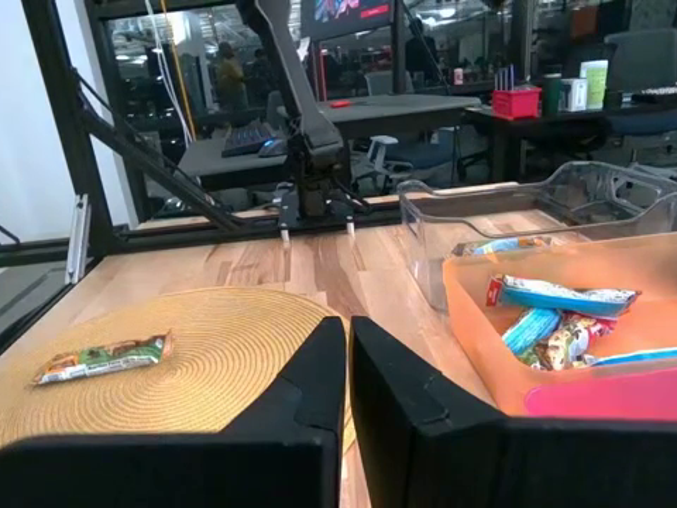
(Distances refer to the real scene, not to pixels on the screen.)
d(the point at column 452, row 354, the point at column 619, row 98) = 250.3 centimetres
the point at column 192, row 383 to the point at column 473, row 189 straight line = 66.9 centimetres
camera-to-point at column 440, row 416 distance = 6.2 centimetres
